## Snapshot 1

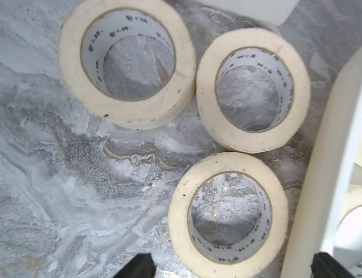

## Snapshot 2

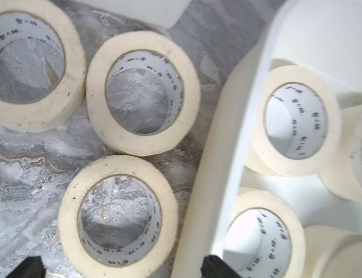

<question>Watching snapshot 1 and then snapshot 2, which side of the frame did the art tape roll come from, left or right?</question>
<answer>Right.</answer>
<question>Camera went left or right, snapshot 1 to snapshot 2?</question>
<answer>Right.</answer>
